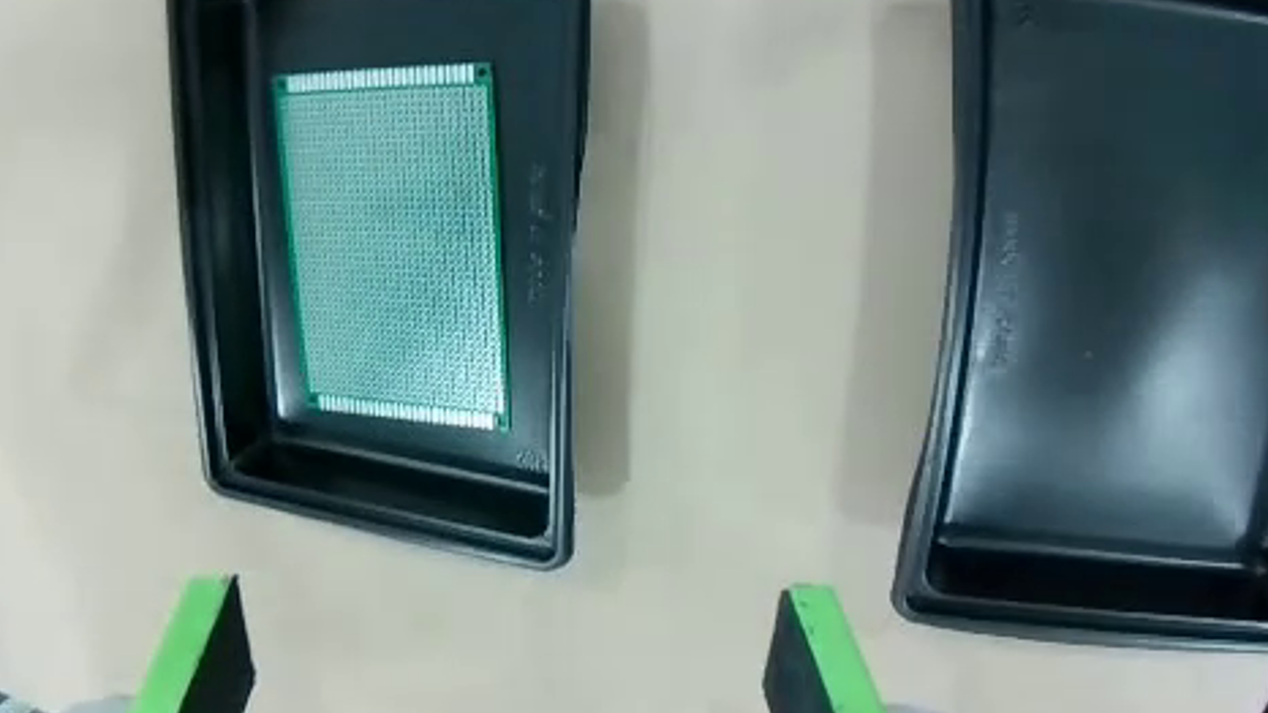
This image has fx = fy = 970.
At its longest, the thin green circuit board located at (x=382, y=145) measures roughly 12.0 centimetres.
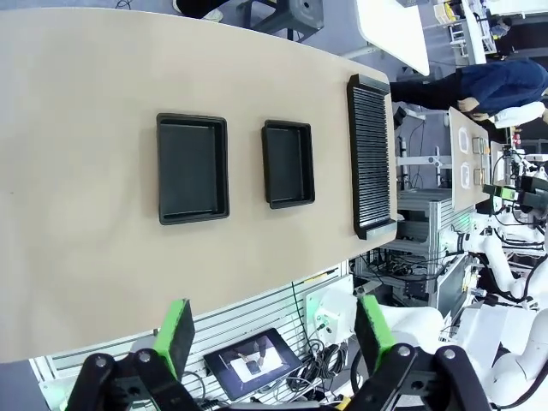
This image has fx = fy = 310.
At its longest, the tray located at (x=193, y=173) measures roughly 18.9 centimetres.
